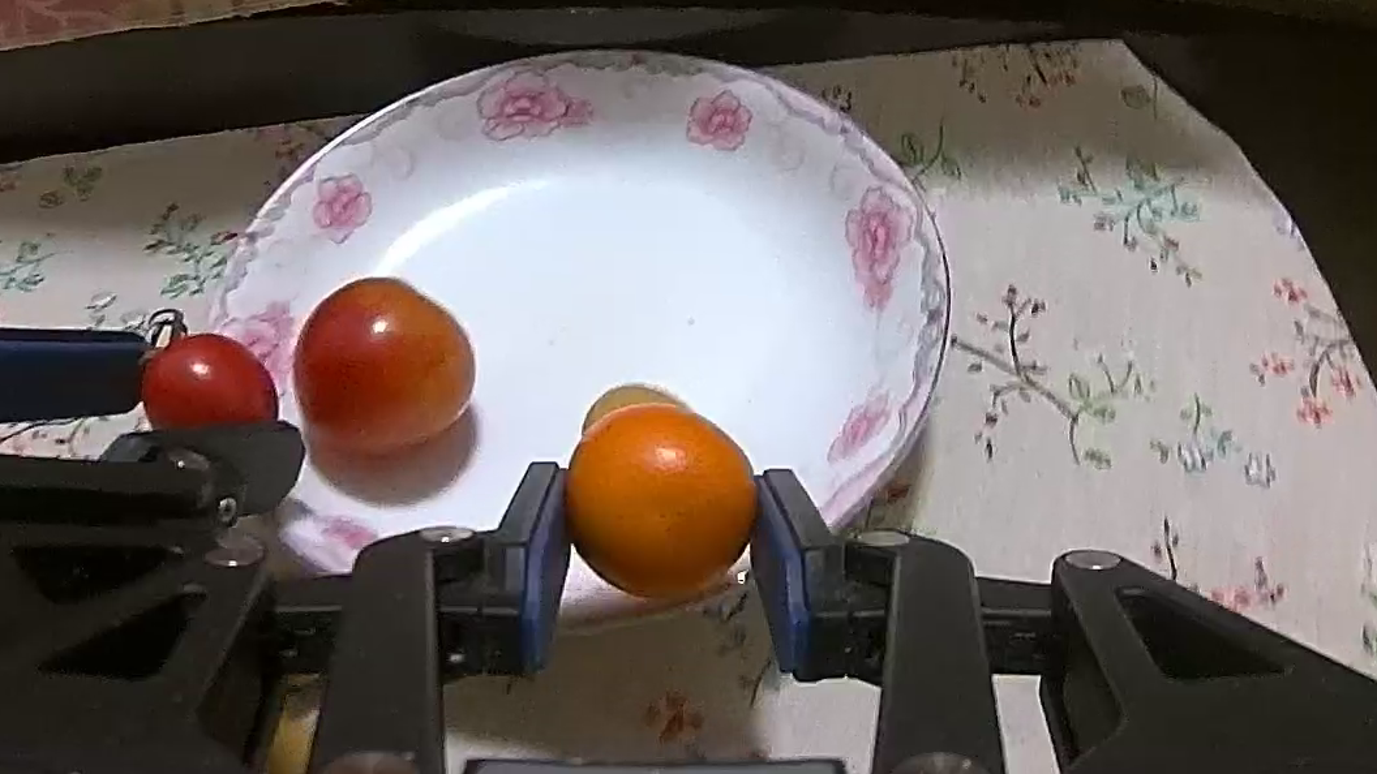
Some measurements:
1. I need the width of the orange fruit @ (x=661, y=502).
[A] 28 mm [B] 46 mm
A
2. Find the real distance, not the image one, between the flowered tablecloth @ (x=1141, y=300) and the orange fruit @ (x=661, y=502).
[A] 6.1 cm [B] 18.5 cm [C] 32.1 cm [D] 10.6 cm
B
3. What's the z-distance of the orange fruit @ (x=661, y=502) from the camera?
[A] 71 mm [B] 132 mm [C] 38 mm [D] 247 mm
B
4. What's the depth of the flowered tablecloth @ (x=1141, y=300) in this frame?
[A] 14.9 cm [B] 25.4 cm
B
